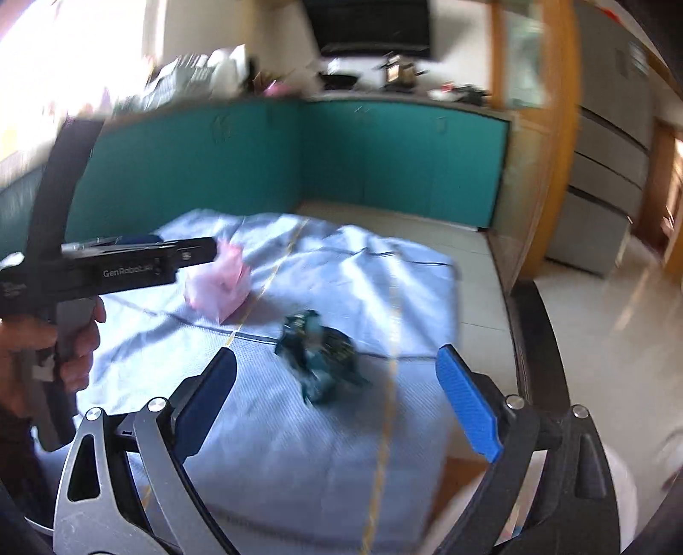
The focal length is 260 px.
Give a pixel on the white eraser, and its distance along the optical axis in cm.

This photo doesn't show any white eraser.

